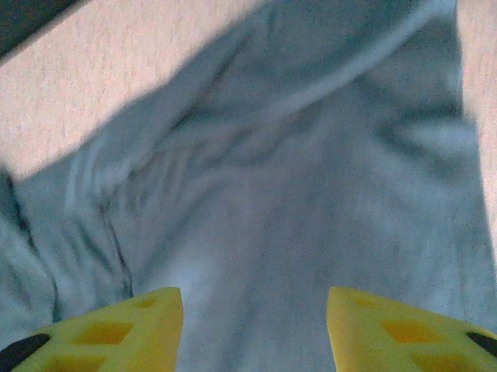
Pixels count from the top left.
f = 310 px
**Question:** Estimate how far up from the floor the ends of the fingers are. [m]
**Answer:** roughly 0.160 m

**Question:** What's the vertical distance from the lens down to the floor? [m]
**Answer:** roughly 0.246 m

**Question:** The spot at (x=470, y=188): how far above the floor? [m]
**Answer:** roughly 0.000 m

